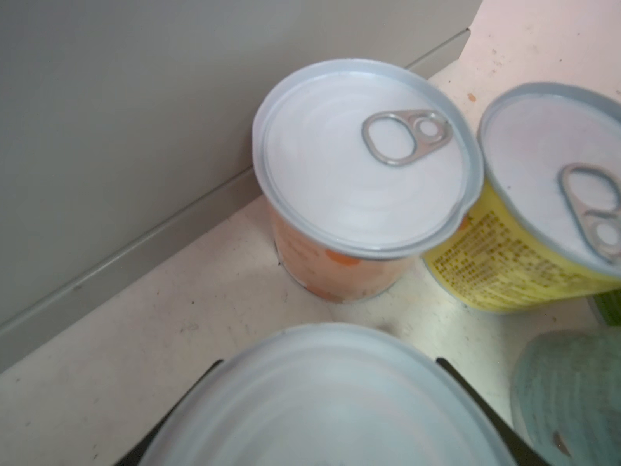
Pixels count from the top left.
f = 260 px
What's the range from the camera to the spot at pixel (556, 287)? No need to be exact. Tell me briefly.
8 cm or so.
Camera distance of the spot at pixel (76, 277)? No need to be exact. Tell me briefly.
The spot at pixel (76, 277) sits about 11 cm away.
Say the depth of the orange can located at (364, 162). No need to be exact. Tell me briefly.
Roughly 8 cm from the viewpoint.
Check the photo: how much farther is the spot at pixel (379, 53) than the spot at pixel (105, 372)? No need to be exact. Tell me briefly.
About 2 cm.
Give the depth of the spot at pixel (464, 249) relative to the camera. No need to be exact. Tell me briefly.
Maybe 10 cm.
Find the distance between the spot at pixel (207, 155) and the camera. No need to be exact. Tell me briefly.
Roughly 11 cm from the viewpoint.
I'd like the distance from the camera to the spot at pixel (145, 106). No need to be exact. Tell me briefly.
Its depth is about 8 cm.
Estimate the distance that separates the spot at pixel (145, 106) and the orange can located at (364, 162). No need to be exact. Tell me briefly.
Close to 7 cm.
